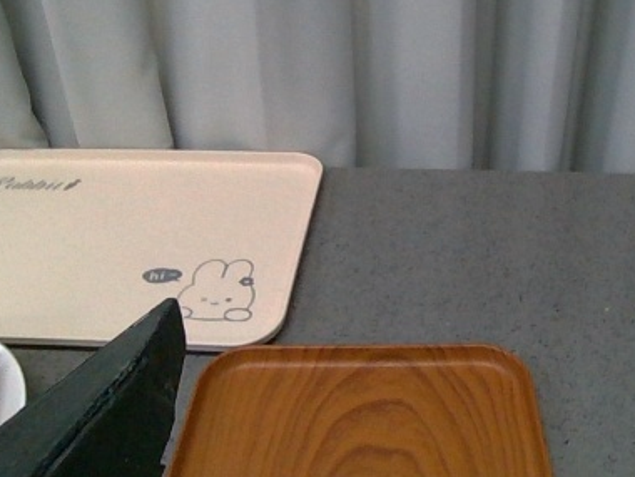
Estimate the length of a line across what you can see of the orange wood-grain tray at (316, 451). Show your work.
True size ~ 21.9 cm
Edges: (176, 451), (547, 451)
Apparent size = 547 - 176 = 371 px
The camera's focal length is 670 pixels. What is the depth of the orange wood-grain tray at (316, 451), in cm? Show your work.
Depth = focal length * true size / apparent size = 670 * 21.9 / 371 = 39.5 cm
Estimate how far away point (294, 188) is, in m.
0.65
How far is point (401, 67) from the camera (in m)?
0.64
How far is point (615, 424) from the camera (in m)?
0.41
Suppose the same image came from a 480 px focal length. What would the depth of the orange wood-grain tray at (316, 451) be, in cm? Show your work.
Depth = focal length * true size / apparent size = 480 * 21.9 / 371 = 28.3 cm
